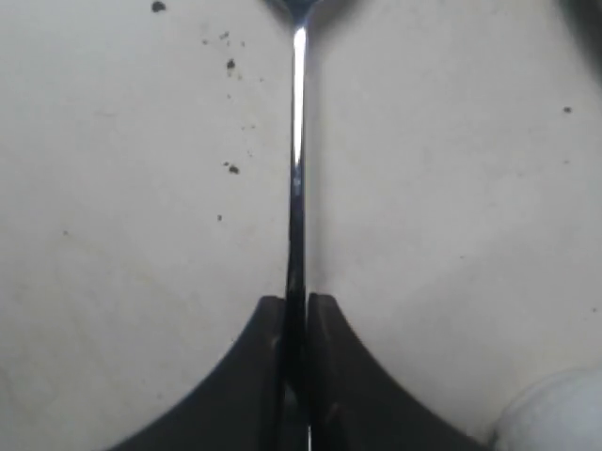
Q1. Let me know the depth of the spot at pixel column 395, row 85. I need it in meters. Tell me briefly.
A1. 0.141m from the camera.

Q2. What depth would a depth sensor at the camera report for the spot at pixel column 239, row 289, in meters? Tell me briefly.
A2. Roughly 0.147m from the viewpoint.

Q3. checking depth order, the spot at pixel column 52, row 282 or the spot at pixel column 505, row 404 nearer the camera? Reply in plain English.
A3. The spot at pixel column 52, row 282, by the look of it.

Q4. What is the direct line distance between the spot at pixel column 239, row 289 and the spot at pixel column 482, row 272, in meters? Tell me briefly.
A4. Approximately 0.081m.

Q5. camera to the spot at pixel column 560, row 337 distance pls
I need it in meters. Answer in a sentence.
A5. That's 0.166m.

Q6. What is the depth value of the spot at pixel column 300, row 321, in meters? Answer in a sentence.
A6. Its depth is about 0.101m.

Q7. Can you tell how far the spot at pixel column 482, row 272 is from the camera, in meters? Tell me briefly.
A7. Somewhere near 0.157m.

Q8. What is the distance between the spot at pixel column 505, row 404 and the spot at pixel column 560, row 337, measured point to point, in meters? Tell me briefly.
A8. Close to 0.031m.

